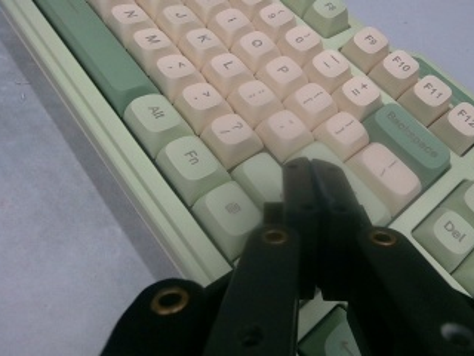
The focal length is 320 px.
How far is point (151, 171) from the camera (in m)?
0.112
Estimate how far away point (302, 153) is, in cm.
12.0
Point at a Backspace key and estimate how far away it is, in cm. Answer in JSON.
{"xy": [412, 140], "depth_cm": 12.8}
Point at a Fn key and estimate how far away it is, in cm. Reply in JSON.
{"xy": [190, 159], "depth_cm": 11.0}
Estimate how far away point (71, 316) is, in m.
0.103
